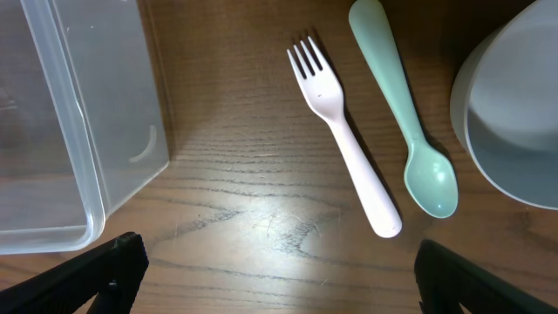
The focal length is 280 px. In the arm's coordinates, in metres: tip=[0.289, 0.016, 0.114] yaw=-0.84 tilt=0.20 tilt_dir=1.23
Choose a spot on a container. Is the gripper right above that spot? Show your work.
Container: at (71, 113)
Going straight down, the gripper lands at: (293, 160)
Gap right in the picture ≈ -0.097 m
Gap up in the picture ≈ 0.044 m
Picture right, in the arm's axes = (cos(yaw), sin(yaw)) = (cos(-0.84), sin(-0.84)) = (0.667, -0.745)
Picture up, in the arm's axes = (-sin(yaw), cos(yaw)) = (0.745, 0.667)
Move = gap right · picture right + gap up · picture up = -0.097 · (0.667, -0.745) + 0.044 · (0.745, 0.667) = (-0.032, 0.102) m
Goal = tip + move = (0.289, 0.016) + (-0.032, 0.102) = (0.257, 0.118) m
Distance to move = √((-0.032)² + 0.102²) = 0.107 m
Lined up (within 0.02 m)? 0.107 ≥ 0.02, so no
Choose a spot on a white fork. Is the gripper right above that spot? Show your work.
White fork: at (343, 139)
Going straight down, the gripper lands at: (293, 160)
Gap right in the picture ≈ 0.037 m
Gap up in the picture ≈ 0.018 m
Picture right, in the arm's axes = (cos(yaw), sin(yaw)) = (cos(-0.84), sin(-0.84)) = (0.667, -0.745)
Picture up, in the arm's axes = (-sin(yaw), cos(yaw)) = (0.745, 0.667)
Move = gap right · picture right + gap up · picture up = 0.037 · (0.667, -0.745) + 0.018 · (0.745, 0.667) = (0.038, -0.016) m
Goal = tip + move = (0.289, 0.016) + (0.038, -0.016) = (0.327, 0.000) m
Distance to move = √(0.038² + (-0.016)²) = 0.041 m
Lined up (within 0.02 m)? 0.041 ≥ 0.02, so no
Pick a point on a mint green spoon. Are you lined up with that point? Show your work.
Mint green spoon: at (405, 113)
Going straight down, the gripper lands at: (293, 160)
Gap right in the picture ≈ 0.077 m
Gap up in the picture ≈ 0.037 m
Picture right, in the arm's axes = (cos(yaw), sin(yaw)) = (cos(-0.84), sin(-0.84)) = (0.667, -0.745)
Picture up, in the arm's axes = (-sin(yaw), cos(yaw)) = (0.745, 0.667)
Move = gap right · picture right + gap up · picture up = 0.077 · (0.667, -0.745) + 0.037 · (0.745, 0.667) = (0.079, -0.033) m
Goal = tip + move = (0.289, 0.016) + (0.079, -0.033) = (0.368, -0.017) m
Distance to move = √(0.079² + (-0.033)²) = 0.086 m
Lined up (within 0.02 m)? 0.086 ≥ 0.02, so no
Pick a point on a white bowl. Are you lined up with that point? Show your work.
White bowl: at (515, 113)
Going straight down, the gripper lands at: (293, 160)
Gap right in the picture ≈ 0.149 m
Gap up in the picture ≈ 0.039 m
Picture right, in the arm's axes = (cos(yaw), sin(yaw)) = (cos(-0.84), sin(-0.84)) = (0.667, -0.745)
Picture up, in the arm's axes = (-sin(yaw), cos(yaw)) = (0.745, 0.667)
Move = gap right · picture right + gap up · picture up = 0.149 · (0.667, -0.745) + 0.039 · (0.745, 0.667) = (0.128, -0.085) m
Goal = tip + move = (0.289, 0.016) + (0.128, -0.085) = (0.417, -0.069) m
Distance to move = √(0.128² + (-0.085)²) = 0.154 m
Lined up (within 0.02 m)? 0.154 ≥ 0.02, so no
